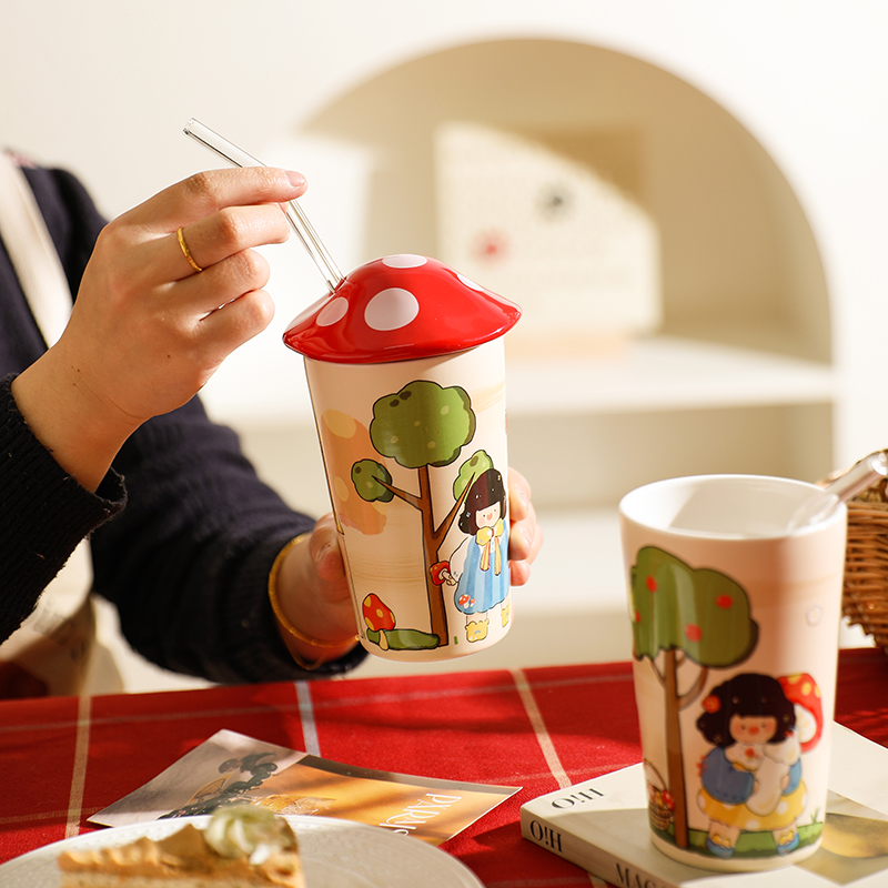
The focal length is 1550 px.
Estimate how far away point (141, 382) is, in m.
0.74
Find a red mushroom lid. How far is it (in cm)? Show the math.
Position in the image: (400, 314)
Edge pixels: (286, 330), (513, 303)
Apparent span = √((513 − 286)² + (330 − 303)²) = 229 px
Physical span ≈ 9.6 cm
Depth = focal length × physical span / apparent span = 1550 × 9.6 / 229 = 65.0 cm
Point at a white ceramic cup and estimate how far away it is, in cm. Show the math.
Position in the image: (733, 665)
Edge pixels: (726, 475), (743, 868)
Apparent span = √((743 − 726)² + (868 − 475)²) = 393 px
Physical span ≈ 14.7 cm
Depth = focal length × physical span / apparent span = 1550 × 14.7 / 393 = 58.0 cm
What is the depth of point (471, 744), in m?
0.74
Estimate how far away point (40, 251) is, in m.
1.06
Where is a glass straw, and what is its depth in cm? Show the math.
Position in the image: (289, 209)
Edge pixels: (193, 118), (342, 278)
Apparent span = √((342 − 193)² + (278 − 118)²) = 219 px
Physical span ≈ 10.2 cm
Depth = focal length × physical span / apparent span = 1550 × 10.2 / 219 = 72.2 cm
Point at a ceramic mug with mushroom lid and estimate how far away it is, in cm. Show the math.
Position in the image: (414, 451)
Edge pixels: (394, 258), (437, 657)
Apparent span = √((437 − 394)² + (657 − 258)²) = 401 px
Physical span ≈ 17.2 cm
Depth = focal length × physical span / apparent span = 1550 × 17.2 / 401 = 66.5 cm
